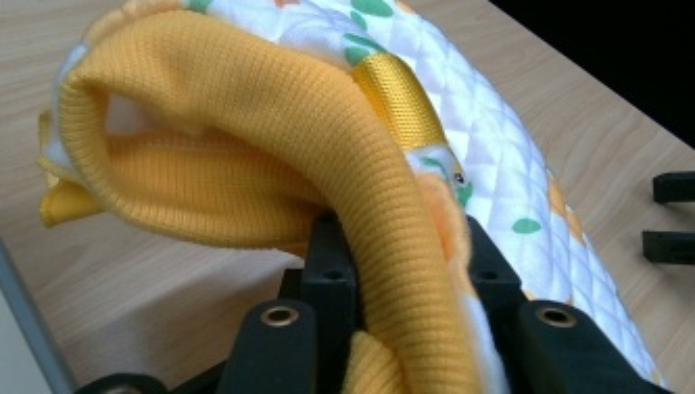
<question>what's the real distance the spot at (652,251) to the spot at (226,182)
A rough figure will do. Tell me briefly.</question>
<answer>Close to 32 centimetres.</answer>
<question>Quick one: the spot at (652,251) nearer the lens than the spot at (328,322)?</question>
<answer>Nope.</answer>
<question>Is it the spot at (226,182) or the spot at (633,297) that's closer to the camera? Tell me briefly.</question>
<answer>The spot at (226,182), it seems.</answer>
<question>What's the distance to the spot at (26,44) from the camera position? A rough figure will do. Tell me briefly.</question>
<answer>32 centimetres from the camera.</answer>
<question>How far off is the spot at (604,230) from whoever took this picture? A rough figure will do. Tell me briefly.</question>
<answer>Around 32 centimetres.</answer>
